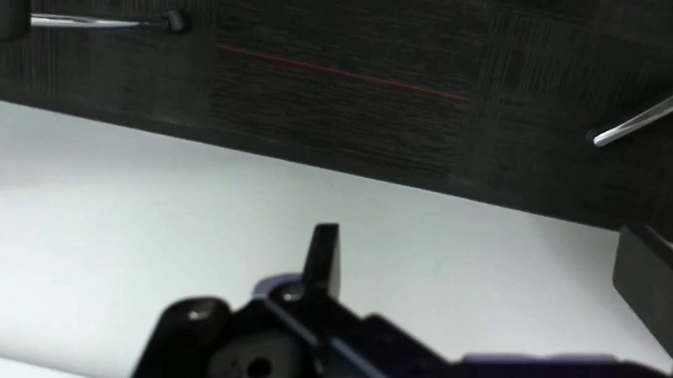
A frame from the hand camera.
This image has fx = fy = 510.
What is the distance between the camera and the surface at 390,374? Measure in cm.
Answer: 8.4
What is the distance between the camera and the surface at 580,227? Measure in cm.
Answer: 111.7
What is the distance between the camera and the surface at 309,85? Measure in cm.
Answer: 120.6
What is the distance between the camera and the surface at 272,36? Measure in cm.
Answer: 118.6
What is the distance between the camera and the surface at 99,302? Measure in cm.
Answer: 63.2
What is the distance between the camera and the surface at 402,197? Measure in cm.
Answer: 112.1
